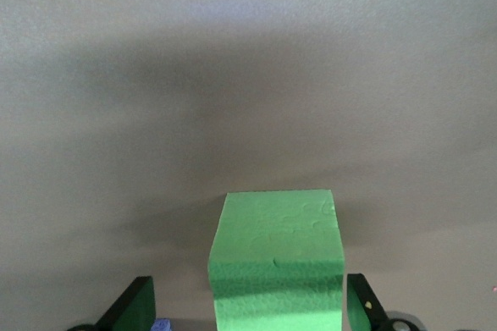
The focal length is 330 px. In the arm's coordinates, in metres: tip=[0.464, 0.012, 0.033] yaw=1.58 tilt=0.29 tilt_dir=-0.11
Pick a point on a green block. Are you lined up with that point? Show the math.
Green block: at (279, 294)
Where the gripper would land: (251, 278)
Offset right in the image: about 0.015 m
Offset up in the image: about 0.011 m (measured parallel to the ground, though from here the point appears below the landing spot)
Image right, in the arm's axes = (cos(yaw), sin(yaw)) = (cos(1.58), sin(1.58)) = (-0.009, 1.000)
Image up, in the arm's axes = (-sin(yaw), cos(yaw)) = (-1.000, -0.009)
Move = offset right * image right + offset up * image up = 0.015 * (-0.009, 1.000) + 0.011 * (-1.000, -0.009) = (-0.011, 0.015) m
Target = tip + move = (0.464, 0.012) + (-0.011, 0.015) = (0.453, 0.027) m
Distance to move = sqrt((-0.011)^2 + 0.015^2) = 0.019 m
Lined up (within 0.02 m)? 0.019 < 0.02, so yes
